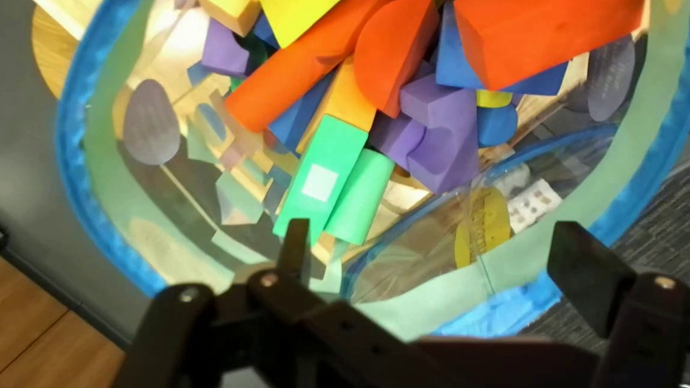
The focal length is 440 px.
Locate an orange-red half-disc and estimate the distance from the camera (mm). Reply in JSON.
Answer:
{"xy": [390, 51], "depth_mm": 305}

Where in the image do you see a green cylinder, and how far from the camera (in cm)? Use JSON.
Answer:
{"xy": [363, 196], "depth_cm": 35.9}

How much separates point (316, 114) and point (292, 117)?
0.020 meters

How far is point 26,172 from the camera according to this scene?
6.637ft

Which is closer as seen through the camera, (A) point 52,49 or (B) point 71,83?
(B) point 71,83

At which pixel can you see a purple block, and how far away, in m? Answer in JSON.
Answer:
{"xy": [446, 139], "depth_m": 0.326}

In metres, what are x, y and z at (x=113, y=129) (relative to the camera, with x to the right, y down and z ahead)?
(-0.158, -0.044, 0.302)

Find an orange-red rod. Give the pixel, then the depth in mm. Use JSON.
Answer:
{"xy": [321, 56], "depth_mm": 323}

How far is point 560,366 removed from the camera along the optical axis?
87 mm

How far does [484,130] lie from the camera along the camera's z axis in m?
0.318

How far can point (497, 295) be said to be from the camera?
0.251m

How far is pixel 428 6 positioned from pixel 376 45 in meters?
0.042

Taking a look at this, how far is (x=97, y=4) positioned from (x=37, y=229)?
211.2 cm

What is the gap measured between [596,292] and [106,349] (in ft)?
8.646

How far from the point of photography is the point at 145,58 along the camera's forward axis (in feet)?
1.040

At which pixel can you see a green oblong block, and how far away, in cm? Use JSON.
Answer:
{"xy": [329, 152], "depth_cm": 33.8}

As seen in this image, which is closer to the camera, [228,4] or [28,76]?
[228,4]

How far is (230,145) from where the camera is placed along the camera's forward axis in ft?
1.241

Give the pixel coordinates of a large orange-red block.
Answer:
(541,20)

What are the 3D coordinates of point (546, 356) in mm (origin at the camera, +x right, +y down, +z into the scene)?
(41, 33, 90)

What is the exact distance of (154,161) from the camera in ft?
1.101

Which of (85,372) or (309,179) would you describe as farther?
(85,372)

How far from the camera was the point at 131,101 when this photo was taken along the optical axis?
320mm
